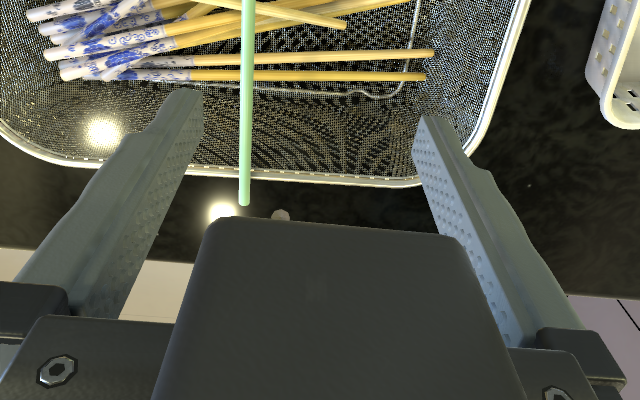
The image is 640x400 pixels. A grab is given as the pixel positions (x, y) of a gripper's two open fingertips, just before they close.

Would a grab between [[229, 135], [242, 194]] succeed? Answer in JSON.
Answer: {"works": false, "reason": "slips"}

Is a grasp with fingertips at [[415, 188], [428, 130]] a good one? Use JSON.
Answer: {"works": false, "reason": "off_balance"}

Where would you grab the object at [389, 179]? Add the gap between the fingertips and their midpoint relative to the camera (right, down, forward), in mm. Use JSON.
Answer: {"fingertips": [[348, 142], [348, 172]], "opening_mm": 26, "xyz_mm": [22, -32, 335]}

